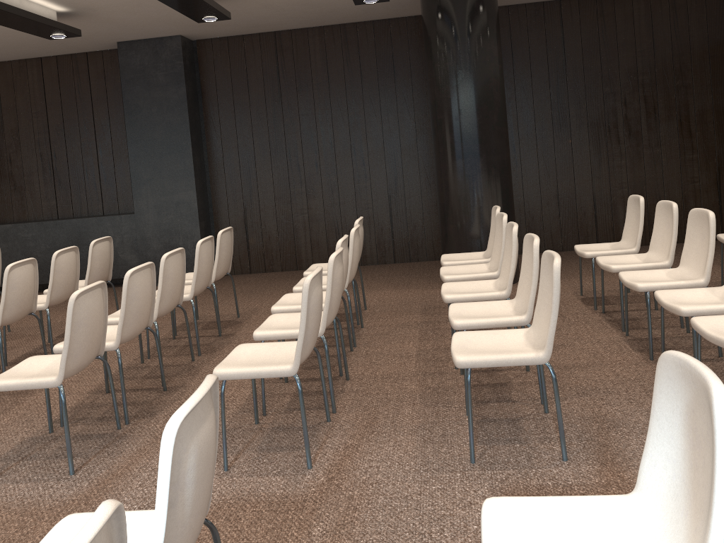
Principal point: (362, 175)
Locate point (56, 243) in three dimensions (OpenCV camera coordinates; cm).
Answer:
(-400, 89, 812)

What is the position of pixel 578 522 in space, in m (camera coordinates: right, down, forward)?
(0.56, 0.90, 1.60)

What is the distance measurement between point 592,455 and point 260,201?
19.6ft

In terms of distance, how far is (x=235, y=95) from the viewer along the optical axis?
816cm

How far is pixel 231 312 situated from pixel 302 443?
3.16 metres

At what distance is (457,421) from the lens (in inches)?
129

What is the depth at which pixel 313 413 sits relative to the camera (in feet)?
11.7

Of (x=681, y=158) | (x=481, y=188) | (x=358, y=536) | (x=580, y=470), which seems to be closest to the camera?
(x=358, y=536)

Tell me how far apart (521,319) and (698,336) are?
89 cm

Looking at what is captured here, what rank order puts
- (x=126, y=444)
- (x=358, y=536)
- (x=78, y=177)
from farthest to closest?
(x=78, y=177)
(x=126, y=444)
(x=358, y=536)

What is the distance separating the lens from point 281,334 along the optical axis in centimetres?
359

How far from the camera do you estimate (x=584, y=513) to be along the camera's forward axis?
5.34 feet

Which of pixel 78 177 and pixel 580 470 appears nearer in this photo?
pixel 580 470

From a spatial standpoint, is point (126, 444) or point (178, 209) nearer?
point (126, 444)

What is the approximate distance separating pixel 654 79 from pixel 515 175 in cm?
206

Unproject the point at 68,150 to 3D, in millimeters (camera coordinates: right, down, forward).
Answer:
(-3982, -338, 8420)

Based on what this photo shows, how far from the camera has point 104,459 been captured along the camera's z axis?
3208 mm

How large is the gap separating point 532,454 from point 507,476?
0.77ft

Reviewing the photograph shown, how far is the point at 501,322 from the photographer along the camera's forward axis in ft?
11.3

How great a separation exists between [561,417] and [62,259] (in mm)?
4118

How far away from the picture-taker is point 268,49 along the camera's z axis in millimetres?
8094

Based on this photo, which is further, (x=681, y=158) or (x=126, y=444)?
(x=681, y=158)

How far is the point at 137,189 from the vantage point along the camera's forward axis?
7938 millimetres
